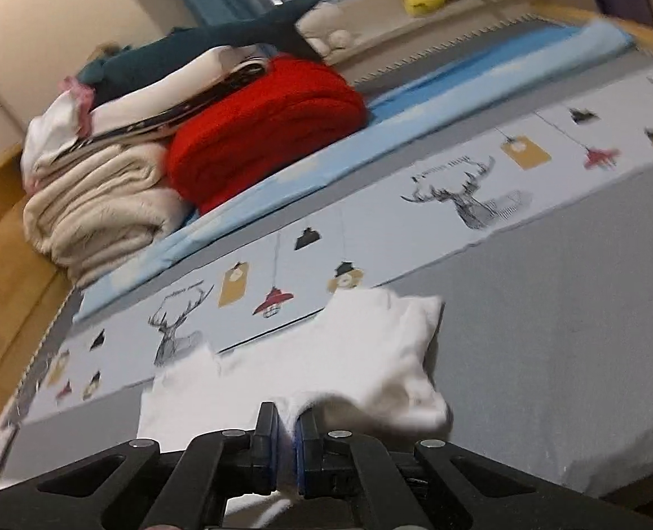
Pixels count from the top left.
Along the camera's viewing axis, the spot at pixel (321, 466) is 3.5 inches out.
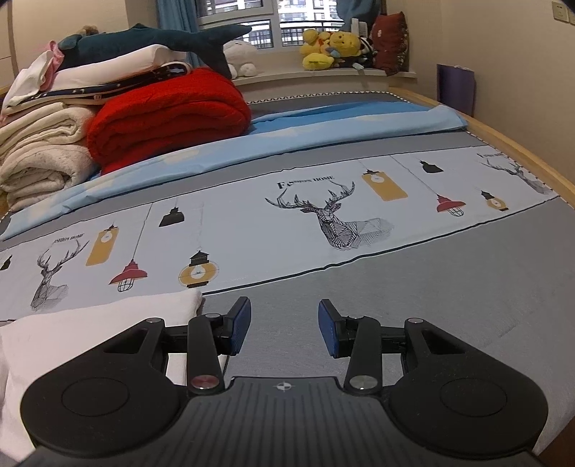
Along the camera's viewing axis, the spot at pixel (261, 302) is 13.4 inches out.
